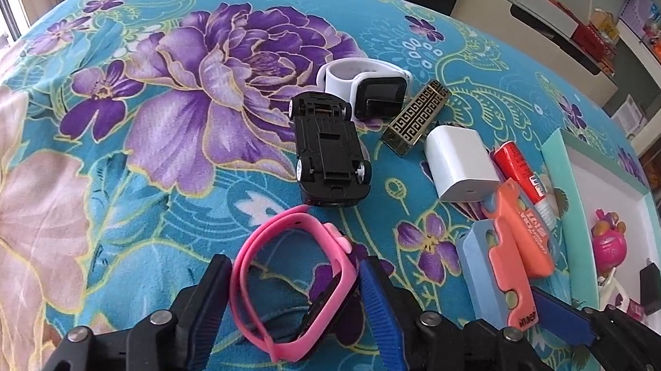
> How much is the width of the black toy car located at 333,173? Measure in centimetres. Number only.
3
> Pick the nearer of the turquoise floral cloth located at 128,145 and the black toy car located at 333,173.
black toy car
